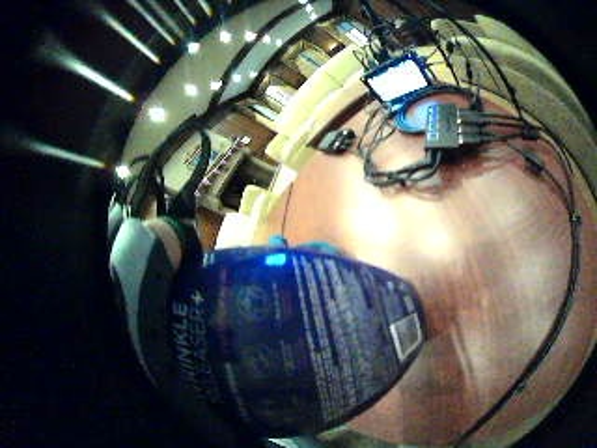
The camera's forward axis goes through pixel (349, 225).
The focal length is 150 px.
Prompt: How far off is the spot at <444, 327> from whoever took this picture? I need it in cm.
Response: 11.3cm from the camera.

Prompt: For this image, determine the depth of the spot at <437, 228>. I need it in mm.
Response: The depth is 167mm.

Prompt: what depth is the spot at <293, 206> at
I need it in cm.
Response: Somewhere near 47.2cm.

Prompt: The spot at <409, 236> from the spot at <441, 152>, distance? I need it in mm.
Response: I'd say 127mm.

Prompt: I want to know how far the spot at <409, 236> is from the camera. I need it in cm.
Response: I'd estimate 18.9cm.

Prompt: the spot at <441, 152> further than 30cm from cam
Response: no

